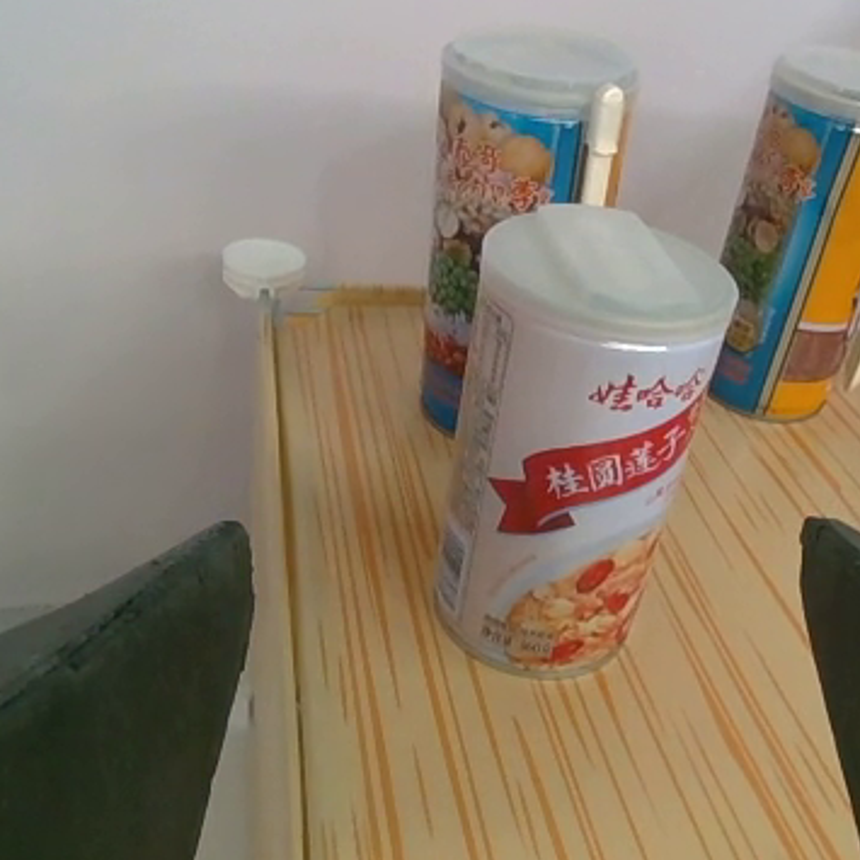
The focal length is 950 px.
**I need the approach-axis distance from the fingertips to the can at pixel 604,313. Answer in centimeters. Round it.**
Around 8 centimeters.

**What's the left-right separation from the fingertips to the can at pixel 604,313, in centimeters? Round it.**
2 centimeters right.

